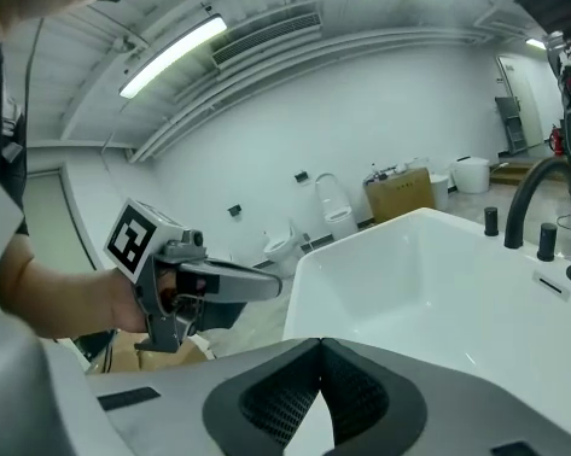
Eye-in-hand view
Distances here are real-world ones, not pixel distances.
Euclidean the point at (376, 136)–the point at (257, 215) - 2.2 meters
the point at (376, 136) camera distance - 2.4 meters
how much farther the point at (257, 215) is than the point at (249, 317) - 1.2 meters
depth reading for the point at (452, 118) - 2.1 meters
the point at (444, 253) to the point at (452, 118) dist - 3.2 meters
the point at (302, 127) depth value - 2.6 meters
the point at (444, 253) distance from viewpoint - 0.6 meters
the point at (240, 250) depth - 3.2 meters
